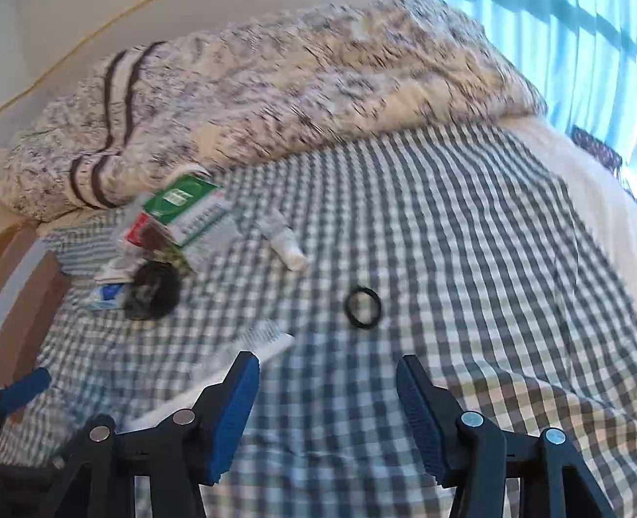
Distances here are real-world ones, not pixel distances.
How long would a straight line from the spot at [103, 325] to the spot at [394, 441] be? 35.5 centimeters
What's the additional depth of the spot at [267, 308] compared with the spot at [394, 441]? 10.8 centimeters
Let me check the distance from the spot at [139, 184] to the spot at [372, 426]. 56.2 centimeters
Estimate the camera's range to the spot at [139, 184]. 50.0 centimeters
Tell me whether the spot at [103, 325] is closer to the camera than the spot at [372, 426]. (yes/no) No
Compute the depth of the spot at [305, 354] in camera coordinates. 23.6 centimeters
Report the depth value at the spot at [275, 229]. 34.9 centimeters
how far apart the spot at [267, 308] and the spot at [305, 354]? 6.5 centimeters
